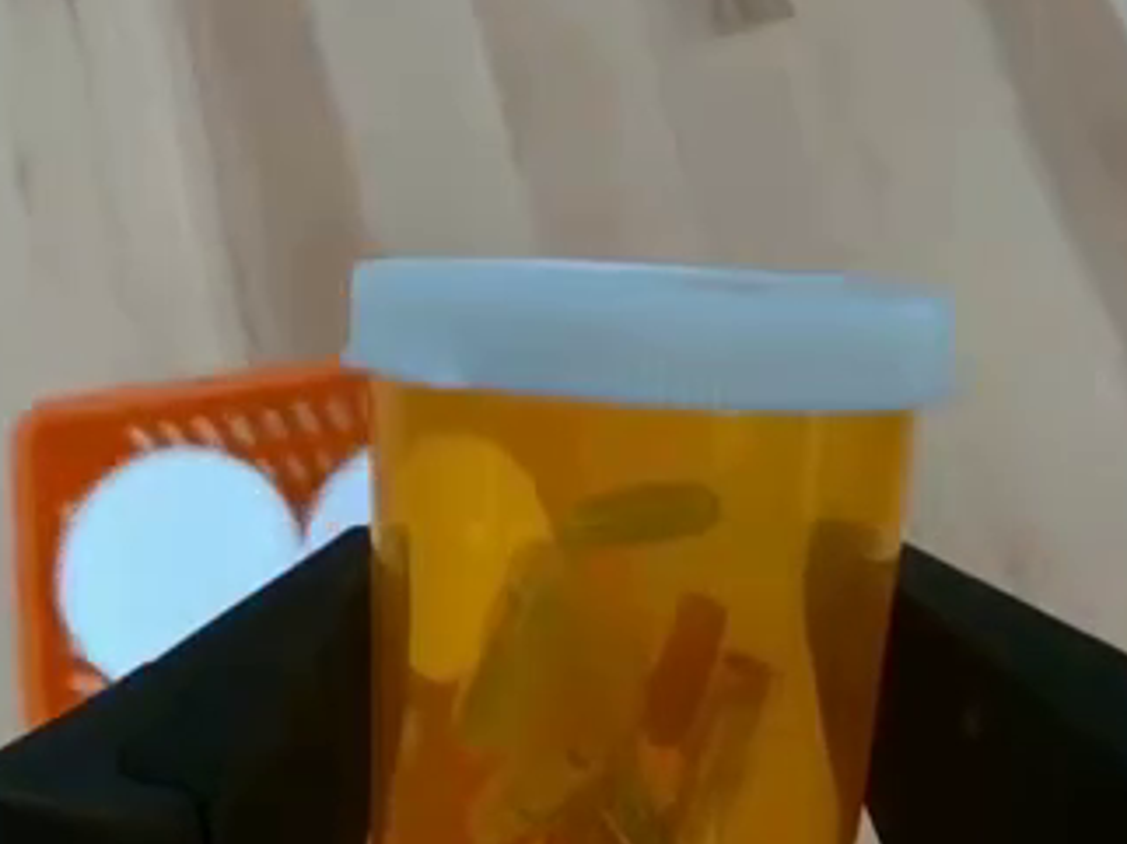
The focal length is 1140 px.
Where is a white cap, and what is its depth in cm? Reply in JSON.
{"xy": [705, 337], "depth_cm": 7.1}
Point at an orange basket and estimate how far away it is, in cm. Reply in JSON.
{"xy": [278, 418], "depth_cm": 22.8}
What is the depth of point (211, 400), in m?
0.227
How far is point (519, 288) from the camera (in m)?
0.074
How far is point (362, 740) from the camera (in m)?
0.089
